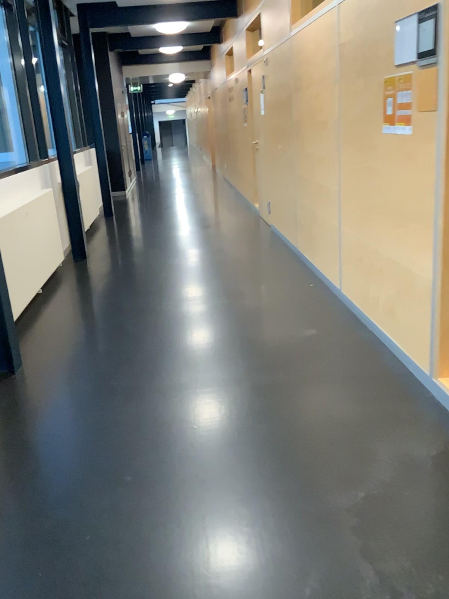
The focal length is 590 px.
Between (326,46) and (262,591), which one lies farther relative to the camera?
(326,46)

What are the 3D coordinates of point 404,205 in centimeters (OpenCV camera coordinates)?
(95, -49, 314)

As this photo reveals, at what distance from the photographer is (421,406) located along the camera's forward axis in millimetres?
2860

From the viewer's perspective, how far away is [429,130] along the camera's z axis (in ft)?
8.98

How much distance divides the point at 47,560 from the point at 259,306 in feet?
9.04

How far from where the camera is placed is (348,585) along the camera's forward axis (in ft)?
6.00

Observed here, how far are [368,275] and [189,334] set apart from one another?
124 centimetres

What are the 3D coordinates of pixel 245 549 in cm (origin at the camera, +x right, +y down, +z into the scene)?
(7, 84, 201)

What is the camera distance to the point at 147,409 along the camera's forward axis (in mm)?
3026

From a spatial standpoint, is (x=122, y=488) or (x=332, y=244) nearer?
(x=122, y=488)

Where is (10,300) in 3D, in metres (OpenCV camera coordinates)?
(-1.59, 0.01, 4.36)

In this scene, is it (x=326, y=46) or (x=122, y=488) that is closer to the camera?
(x=122, y=488)

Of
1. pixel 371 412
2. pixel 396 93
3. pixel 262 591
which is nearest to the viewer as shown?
pixel 262 591

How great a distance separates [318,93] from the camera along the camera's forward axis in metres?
4.64

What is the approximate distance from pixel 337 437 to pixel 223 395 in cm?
71

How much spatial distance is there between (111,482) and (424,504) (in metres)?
1.22

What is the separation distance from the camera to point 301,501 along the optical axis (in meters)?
2.23

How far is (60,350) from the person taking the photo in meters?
3.90

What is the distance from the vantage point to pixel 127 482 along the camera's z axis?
2.42 meters

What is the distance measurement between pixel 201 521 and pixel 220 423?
725 mm

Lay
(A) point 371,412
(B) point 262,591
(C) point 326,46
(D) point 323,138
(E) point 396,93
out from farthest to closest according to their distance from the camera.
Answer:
(D) point 323,138 → (C) point 326,46 → (E) point 396,93 → (A) point 371,412 → (B) point 262,591

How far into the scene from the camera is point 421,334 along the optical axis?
3069mm

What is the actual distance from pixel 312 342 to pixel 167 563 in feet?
6.64
